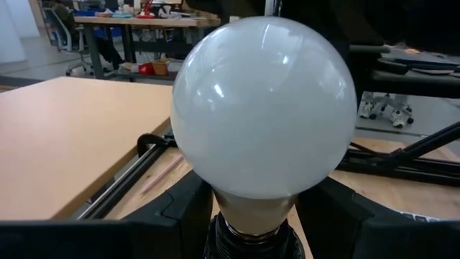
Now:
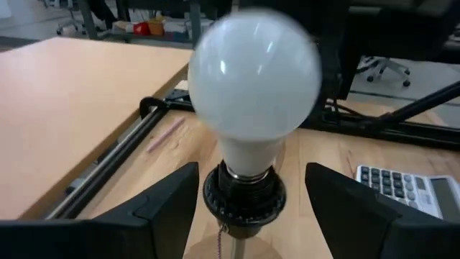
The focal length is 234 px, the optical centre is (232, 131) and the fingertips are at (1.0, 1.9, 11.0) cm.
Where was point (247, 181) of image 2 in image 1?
[254, 242]
